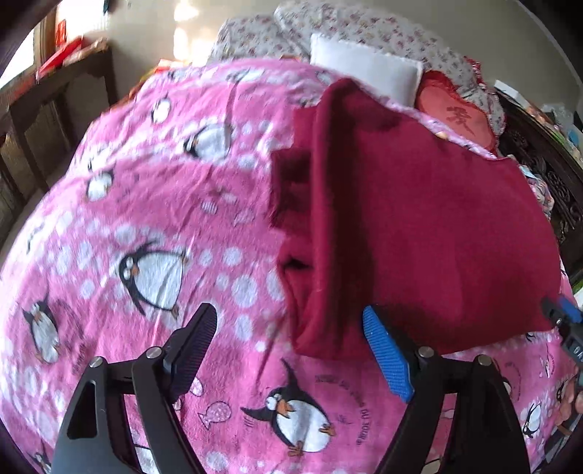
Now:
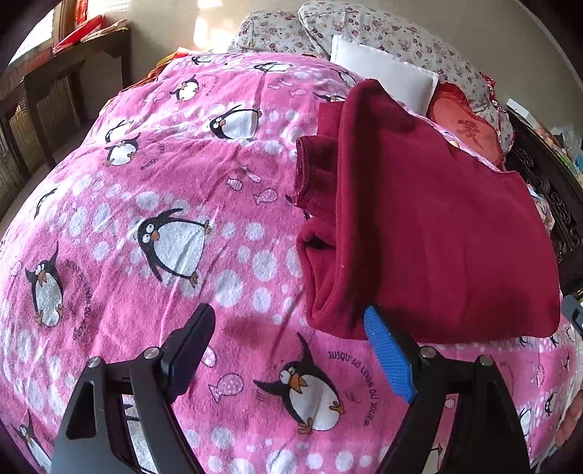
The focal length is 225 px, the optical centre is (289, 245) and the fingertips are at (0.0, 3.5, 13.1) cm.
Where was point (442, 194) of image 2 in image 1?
[431, 193]
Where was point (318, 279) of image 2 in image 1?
[300, 301]
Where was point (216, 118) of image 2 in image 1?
[189, 138]
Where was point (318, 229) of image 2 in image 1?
[295, 250]
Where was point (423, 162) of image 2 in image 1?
[408, 160]
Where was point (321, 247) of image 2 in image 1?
[301, 267]
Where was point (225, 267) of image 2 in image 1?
[204, 296]
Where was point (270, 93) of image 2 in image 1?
[241, 106]
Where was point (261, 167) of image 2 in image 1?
[236, 186]
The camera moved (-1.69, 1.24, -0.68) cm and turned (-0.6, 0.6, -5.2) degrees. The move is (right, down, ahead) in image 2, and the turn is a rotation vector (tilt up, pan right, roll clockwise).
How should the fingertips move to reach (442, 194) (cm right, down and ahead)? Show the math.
Match in image 1: (431, 193)
Lens distortion: too large to triangulate
Depth by eye ~ 17.4 cm
Right of the camera ~ 14.5 cm
Down from the camera ~ -4.8 cm
From the fingertips = (right, down, depth) - fingertips = (14.5, -4.8, 17.4) - (0.0, 3.5, 13.1) = (14.5, -8.3, 4.3) cm
Between the fingers? no
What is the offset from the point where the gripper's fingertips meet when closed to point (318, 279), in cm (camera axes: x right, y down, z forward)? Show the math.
Match in image 1: (300, 301)
Lens distortion: small
Without the rotation = (300, 301) rotated by (0.6, -0.6, 5.2) degrees = (293, 299)
Shift in x = 293 - 318 = -25 px
Pixels from centre = 293 - 289 = 4 px
Depth = (focal length * move right - pixels from centre * move ahead) / shift = (225 * (-1.69) - 4 * (-0.68)) / (-25) = (-380.25 - (-2.72)) / (-25) = -377.53 / (-25) = 15.1 cm
Right of the camera = (x - centre x) * depth / focal length = (318 - 289) * 15.1 / 225 = 1.9 cm
Down from the camera = (y - centre y) * depth / focal length = (279 - 245) * 15.1 / 225 = 2.3 cm
From the fingertips = (right, down, depth) - fingertips = (1.9, 2.3, 15.1) - (0.0, 3.5, 13.1) = (1.9, -1.2, 2.0) cm
Between the fingers? no
